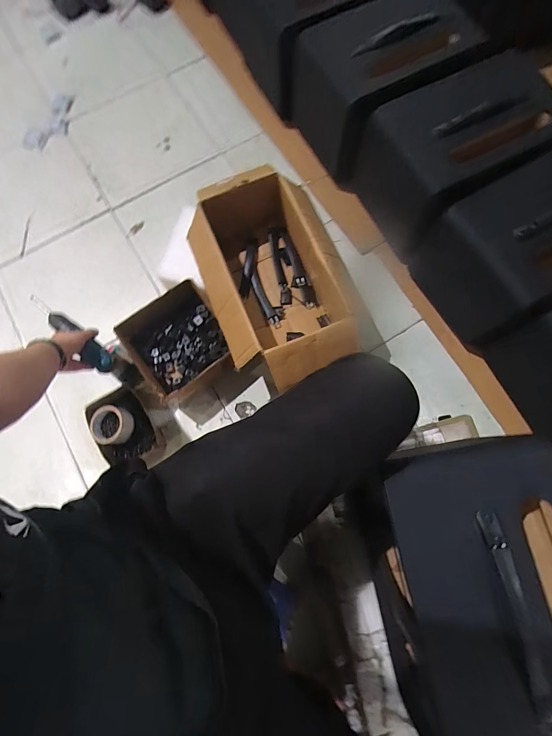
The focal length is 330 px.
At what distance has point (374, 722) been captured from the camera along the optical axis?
0.628 m

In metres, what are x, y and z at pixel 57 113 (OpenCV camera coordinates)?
(-0.720, -0.837, 1.098)

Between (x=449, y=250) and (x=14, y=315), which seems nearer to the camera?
(x=449, y=250)

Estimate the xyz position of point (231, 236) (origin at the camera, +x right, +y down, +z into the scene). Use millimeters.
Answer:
(-126, -376, 953)

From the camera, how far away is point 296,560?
0.727m

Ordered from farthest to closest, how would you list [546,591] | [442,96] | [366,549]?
[442,96], [366,549], [546,591]

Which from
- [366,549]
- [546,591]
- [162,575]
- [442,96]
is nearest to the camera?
[162,575]

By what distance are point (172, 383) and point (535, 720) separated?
855mm

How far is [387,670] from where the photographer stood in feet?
2.094

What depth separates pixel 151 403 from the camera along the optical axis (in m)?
0.877

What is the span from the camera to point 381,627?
65.4cm

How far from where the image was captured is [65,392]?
0.854m

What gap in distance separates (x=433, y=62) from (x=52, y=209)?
45.67 inches

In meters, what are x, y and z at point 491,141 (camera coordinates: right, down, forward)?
(0.502, -0.527, 0.775)

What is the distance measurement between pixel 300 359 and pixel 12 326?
36.00 inches

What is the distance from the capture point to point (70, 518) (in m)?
0.375

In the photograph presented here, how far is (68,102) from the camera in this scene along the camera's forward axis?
1.096 m

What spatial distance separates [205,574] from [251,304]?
624mm

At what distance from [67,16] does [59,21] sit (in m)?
0.034

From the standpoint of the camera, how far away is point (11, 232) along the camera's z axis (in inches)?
40.86

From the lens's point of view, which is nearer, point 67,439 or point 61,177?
point 67,439

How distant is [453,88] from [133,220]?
0.958 metres

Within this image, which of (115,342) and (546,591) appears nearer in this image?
(546,591)
